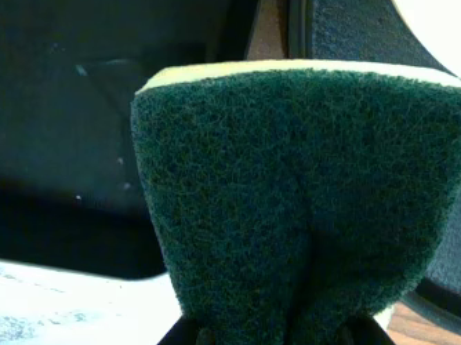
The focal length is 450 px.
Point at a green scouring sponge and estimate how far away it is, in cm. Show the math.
Location: (302, 152)
Endpoints: (158, 233), (439, 233)
Span in pixels = 439 - 158 = 281 px
True span: about 5.0 cm
Depth = focal length * true span / span in pixels = 450 * 5.0 / 281 = 8.0 cm
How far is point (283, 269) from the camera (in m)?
0.08
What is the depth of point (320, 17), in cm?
20.9
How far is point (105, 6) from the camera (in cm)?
19.5
